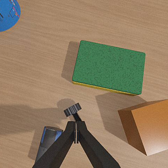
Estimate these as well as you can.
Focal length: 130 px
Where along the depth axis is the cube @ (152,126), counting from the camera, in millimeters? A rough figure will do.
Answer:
143 mm
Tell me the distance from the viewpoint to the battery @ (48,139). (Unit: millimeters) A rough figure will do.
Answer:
156 mm
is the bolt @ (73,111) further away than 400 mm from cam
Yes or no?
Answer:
No
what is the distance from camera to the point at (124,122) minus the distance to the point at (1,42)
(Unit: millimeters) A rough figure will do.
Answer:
-29 mm
